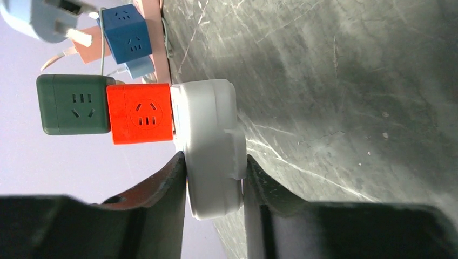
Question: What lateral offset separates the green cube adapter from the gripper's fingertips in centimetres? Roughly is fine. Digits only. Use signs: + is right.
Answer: -13

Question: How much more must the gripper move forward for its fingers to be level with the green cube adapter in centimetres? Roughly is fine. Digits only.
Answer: 7

